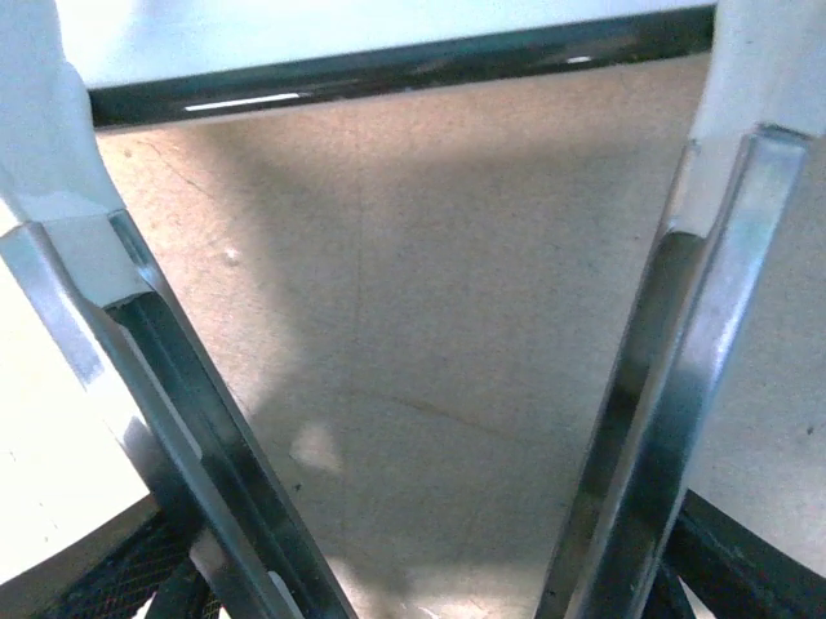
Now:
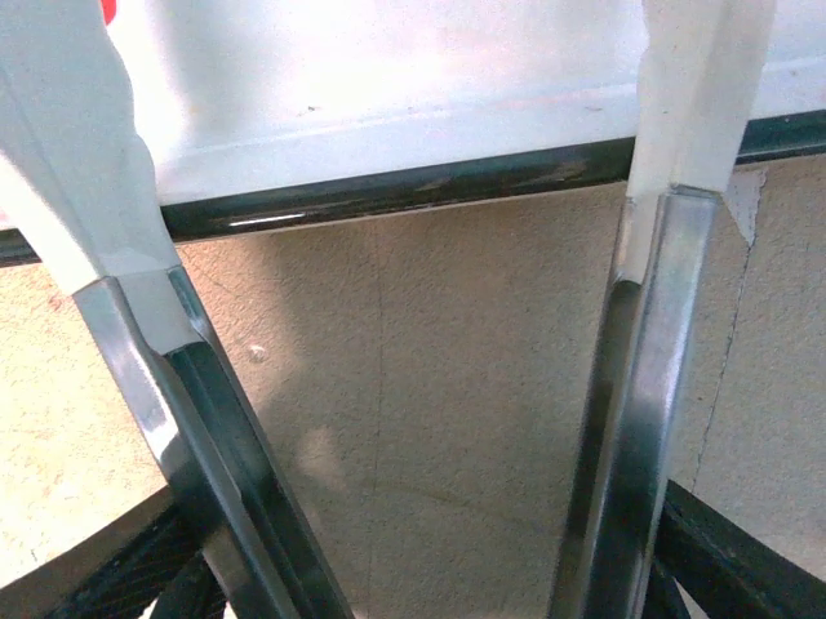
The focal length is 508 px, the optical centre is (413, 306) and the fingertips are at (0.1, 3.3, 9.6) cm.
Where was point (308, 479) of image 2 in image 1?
[282, 386]
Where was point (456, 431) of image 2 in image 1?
[435, 340]
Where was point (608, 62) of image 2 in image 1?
out of view
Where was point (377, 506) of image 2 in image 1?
[352, 413]
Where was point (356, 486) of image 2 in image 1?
[332, 394]
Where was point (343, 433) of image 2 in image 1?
[320, 340]
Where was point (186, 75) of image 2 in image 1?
out of view
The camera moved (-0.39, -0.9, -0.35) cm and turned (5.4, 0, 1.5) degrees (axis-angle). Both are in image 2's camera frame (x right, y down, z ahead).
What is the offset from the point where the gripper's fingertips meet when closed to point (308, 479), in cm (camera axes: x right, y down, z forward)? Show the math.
In image 1: (282, 386)
Lens distortion: small
Without the rotation = (282, 386) rotated by (-5.4, 0, -1.5) degrees = (282, 439)
Shift in y = 439 - 479 = -40 px
Pixels from centre = 439 - 306 = 133 px
Depth = (focal length × move down - pixels from centre × move ahead) / shift = (508 × (-0.9) - 133 × (-0.35)) / (-40) = (-457.2 - (-46.55)) / (-40) = -410.65 / (-40) = 10.3 cm
Right of the camera = (x - centre x) × depth / focal length = (308 - 413) × 10.3 / 508 = -2.1 cm
Down from the camera = (y - centre y) × depth / focal length = (479 - 306) × 10.3 / 508 = 3.5 cm
Offset = (right, down, depth) - fingertips = (-2.1, 3.5, 10.3) - (0.1, 3.3, 9.6) = (-2.2, 0.2, 0.7) cm
Between the fingers? maybe
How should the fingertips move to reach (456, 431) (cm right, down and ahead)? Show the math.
In image 1: (435, 340)
Lens distortion: small
Without the rotation = (435, 340) rotated by (-5.4, 0, -1.5) degrees = (437, 388)
Shift in y = 388 - 431 = -43 px
Pixels from centre = 388 - 306 = 82 px
Depth = (focal length × move down - pixels from centre × move ahead) / shift = (508 × (-0.9) - 82 × (-0.35)) / (-43) = (-457.2 - (-28.7)) / (-43) = -428.5 / (-43) = 10.0 cm
Right of the camera = (x - centre x) × depth / focal length = (456 - 413) × 10.0 / 508 = 0.8 cm
Down from the camera = (y - centre y) × depth / focal length = (431 - 306) × 10.0 / 508 = 2.5 cm
Offset = (right, down, depth) - fingertips = (0.8, 2.5, 10.0) - (0.1, 3.3, 9.6) = (0.7, -0.8, 0.4) cm
Between the fingers? maybe
